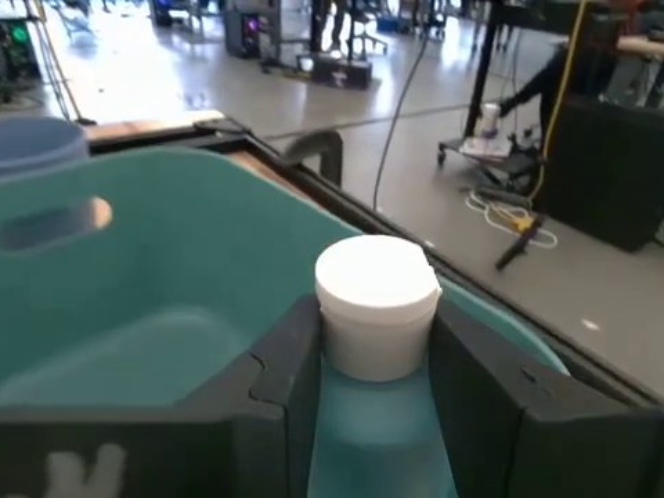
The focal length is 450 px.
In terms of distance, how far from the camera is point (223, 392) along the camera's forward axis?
62 millimetres

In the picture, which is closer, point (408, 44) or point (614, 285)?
point (614, 285)

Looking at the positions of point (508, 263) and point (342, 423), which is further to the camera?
point (508, 263)

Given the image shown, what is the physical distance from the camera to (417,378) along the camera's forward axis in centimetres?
9.9

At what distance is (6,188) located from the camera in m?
0.228

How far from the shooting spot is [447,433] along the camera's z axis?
3.47 inches

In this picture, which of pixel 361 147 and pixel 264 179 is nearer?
pixel 264 179

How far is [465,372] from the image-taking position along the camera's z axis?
0.260 ft

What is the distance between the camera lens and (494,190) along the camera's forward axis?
7.802ft

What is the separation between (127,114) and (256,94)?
1041mm

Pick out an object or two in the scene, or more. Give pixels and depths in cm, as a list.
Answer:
- white-capped pale blue paint bottle [374, 299]: 8.9 cm

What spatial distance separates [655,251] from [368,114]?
2.152 meters

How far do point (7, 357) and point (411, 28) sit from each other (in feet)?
21.108

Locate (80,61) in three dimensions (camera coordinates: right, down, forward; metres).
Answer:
(-2.382, -1.779, 4.239)

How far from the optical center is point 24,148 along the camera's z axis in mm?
294

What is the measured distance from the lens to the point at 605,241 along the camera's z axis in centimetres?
211.3

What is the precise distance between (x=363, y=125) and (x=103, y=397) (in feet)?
10.444

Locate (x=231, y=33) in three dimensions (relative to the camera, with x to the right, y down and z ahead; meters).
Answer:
(-1.053, -2.261, 4.697)
